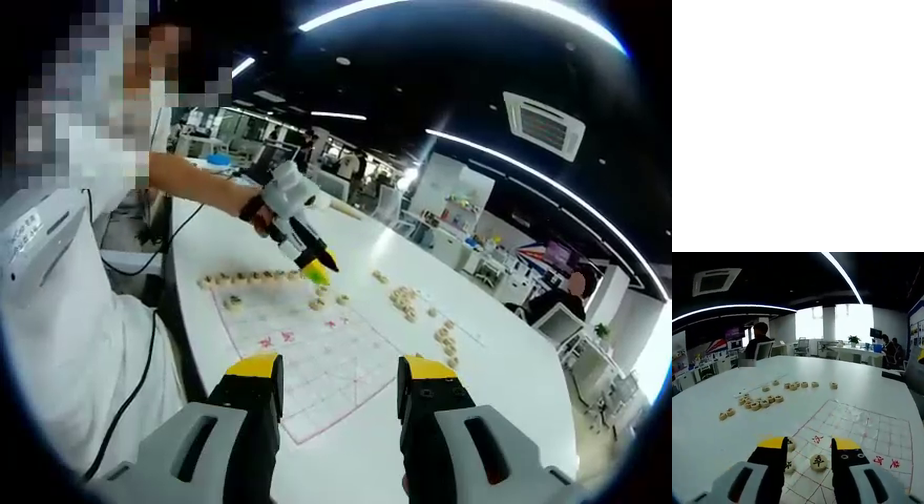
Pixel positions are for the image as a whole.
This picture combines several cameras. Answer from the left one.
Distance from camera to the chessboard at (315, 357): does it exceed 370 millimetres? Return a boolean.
false

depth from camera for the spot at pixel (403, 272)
736 millimetres

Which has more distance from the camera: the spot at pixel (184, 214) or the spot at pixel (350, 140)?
the spot at pixel (350, 140)

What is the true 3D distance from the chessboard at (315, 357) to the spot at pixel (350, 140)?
5491 millimetres

